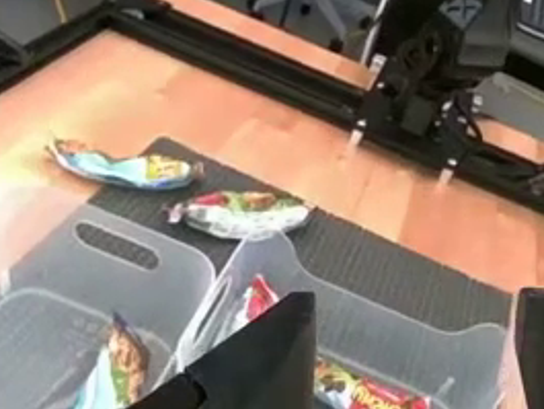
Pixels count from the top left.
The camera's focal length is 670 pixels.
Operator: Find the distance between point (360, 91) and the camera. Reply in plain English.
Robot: Around 789 millimeters.
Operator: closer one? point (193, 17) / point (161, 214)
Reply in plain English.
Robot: Point (161, 214) is nearer the lens.
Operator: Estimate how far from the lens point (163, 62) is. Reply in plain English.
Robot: The depth is 747 millimeters.
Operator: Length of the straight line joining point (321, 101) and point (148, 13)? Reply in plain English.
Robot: That's roughly 232 millimeters.
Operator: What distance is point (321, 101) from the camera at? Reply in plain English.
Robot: Approximately 748 millimeters.
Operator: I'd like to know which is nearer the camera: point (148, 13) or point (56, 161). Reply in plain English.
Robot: Point (56, 161), it seems.
